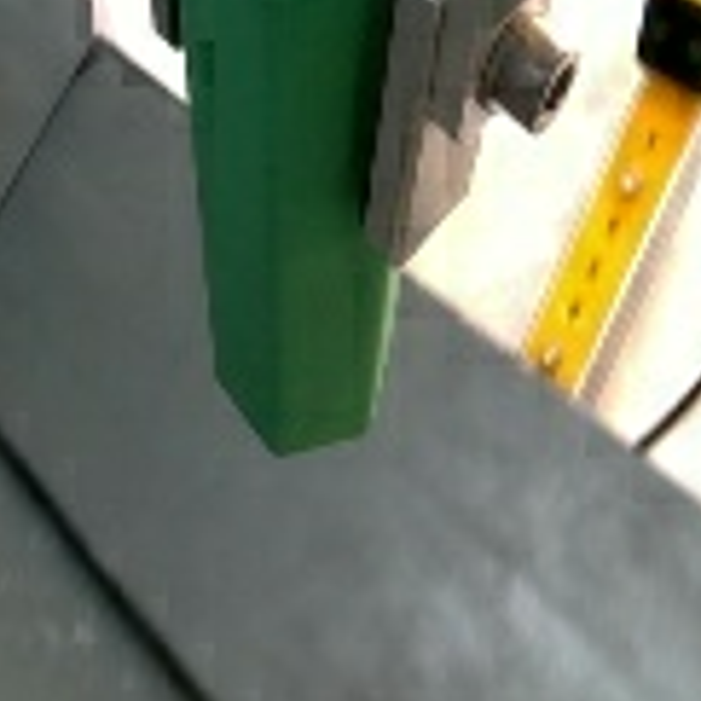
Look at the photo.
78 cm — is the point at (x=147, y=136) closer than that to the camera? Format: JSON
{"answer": true}
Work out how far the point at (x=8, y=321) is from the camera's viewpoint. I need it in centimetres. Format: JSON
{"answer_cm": 47.3}
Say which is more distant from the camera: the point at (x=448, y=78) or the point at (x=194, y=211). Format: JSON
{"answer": "point at (x=194, y=211)"}
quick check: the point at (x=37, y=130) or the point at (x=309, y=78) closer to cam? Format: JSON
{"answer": "point at (x=309, y=78)"}
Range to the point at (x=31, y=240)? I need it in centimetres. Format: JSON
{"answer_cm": 50.3}
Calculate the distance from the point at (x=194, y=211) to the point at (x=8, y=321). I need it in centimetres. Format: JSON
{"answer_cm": 11.3}
